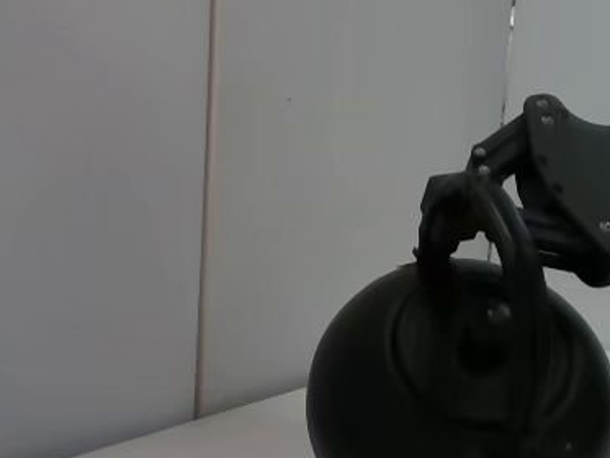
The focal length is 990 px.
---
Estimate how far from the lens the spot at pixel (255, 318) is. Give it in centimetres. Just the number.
68.5
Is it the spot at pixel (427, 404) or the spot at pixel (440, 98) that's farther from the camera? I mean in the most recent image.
spot at pixel (440, 98)
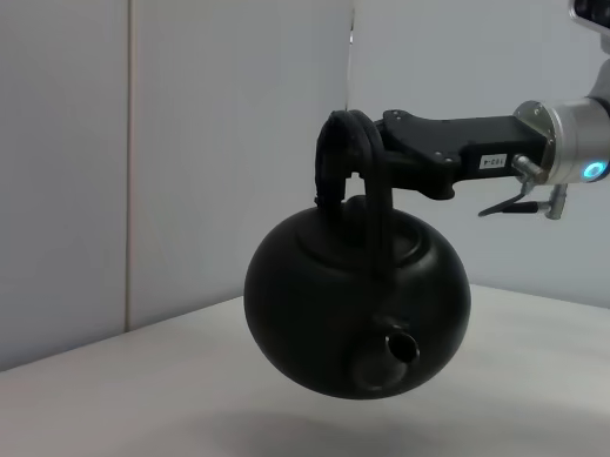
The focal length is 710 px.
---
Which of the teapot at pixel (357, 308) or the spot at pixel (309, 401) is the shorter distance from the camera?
teapot at pixel (357, 308)
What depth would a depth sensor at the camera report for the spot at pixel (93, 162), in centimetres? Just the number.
57.6
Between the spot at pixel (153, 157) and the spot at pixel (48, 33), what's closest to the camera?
spot at pixel (48, 33)
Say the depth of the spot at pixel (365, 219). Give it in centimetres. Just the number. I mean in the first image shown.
77.6
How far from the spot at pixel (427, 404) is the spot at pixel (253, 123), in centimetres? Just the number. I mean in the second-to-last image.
34.1
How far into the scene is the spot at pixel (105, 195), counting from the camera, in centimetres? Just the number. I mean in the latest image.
59.2
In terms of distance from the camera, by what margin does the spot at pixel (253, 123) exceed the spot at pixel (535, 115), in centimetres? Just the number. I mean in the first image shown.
27.0
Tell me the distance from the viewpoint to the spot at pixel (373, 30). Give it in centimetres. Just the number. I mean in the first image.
75.3
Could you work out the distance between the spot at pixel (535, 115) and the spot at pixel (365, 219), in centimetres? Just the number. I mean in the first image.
39.2
